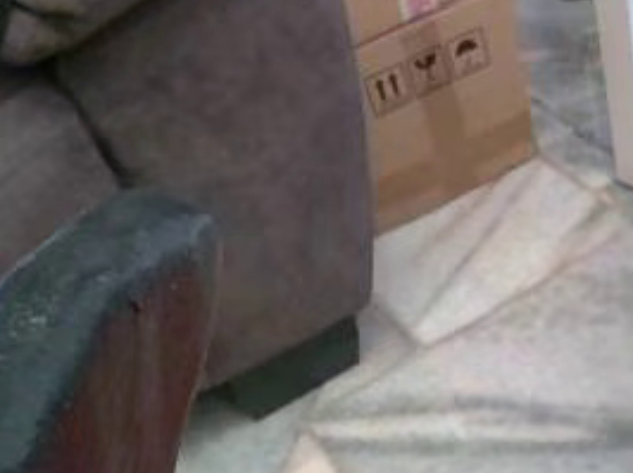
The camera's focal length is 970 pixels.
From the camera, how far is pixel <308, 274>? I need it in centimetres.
89.1 centimetres.
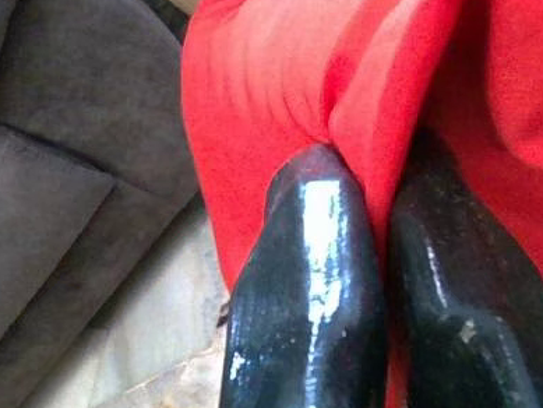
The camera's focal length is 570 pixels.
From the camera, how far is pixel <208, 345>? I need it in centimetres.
93.2 centimetres.
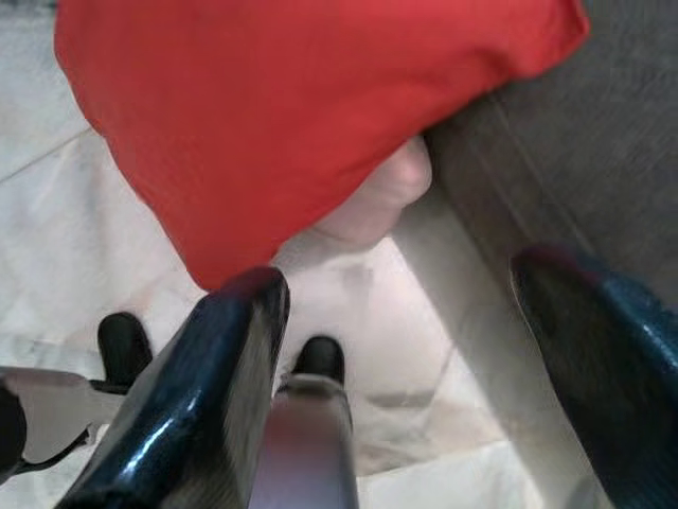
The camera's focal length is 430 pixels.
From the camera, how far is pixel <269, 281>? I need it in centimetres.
8.6 centimetres.
